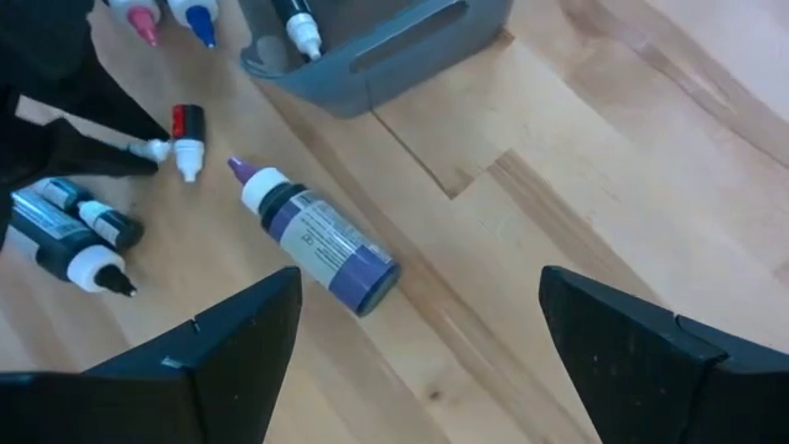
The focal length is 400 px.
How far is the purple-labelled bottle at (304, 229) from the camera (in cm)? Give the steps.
Actual size ≈ 3.4 cm
Edges: (286, 250), (329, 202)
Apparent size = √((329 - 286)² + (250 - 202)²) = 64 px
Distance from the camera = focal length × actual size / apparent size = 400 × 3.4 / 64 = 21.2 cm
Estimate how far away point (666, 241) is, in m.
0.20
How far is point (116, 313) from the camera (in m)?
0.27
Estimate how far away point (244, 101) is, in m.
0.26
